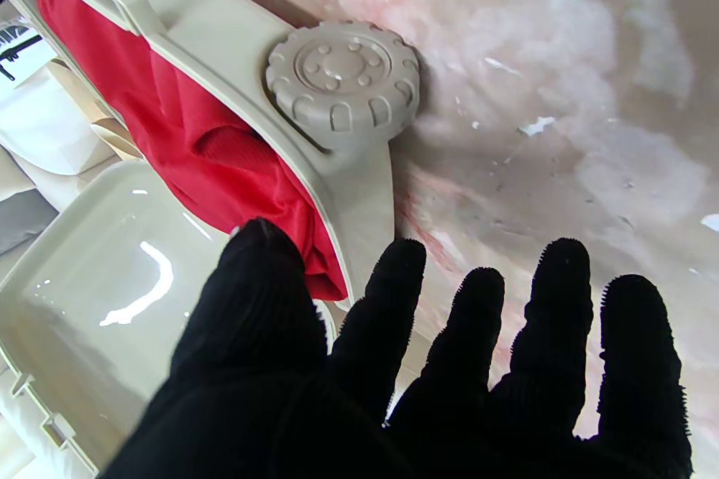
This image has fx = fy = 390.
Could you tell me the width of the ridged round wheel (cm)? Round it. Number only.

6

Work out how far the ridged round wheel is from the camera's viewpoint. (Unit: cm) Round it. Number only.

15

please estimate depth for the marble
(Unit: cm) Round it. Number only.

12

